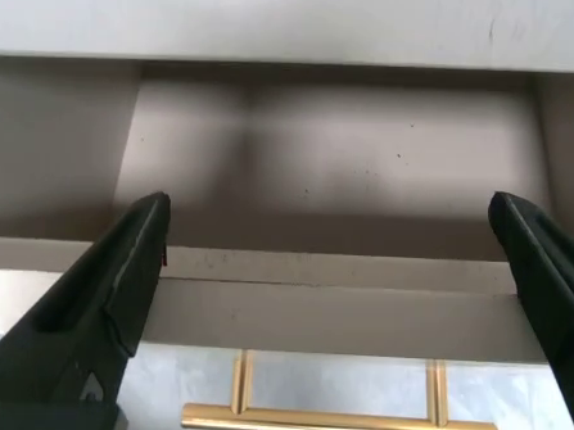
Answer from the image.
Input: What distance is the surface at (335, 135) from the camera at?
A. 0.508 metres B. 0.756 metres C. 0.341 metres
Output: C. 0.341 metres
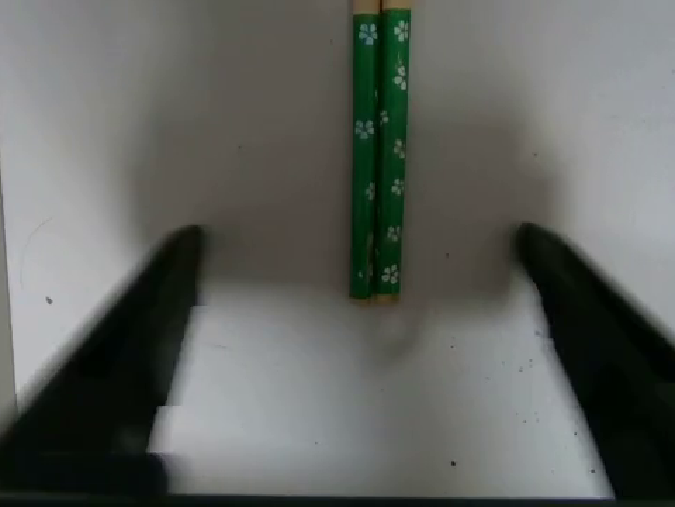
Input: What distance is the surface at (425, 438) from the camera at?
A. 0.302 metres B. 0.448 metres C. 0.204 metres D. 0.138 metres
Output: D. 0.138 metres
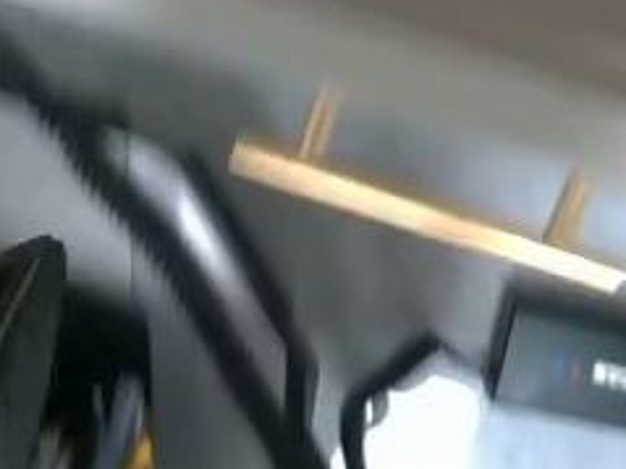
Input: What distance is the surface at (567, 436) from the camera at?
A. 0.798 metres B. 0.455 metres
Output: A. 0.798 metres
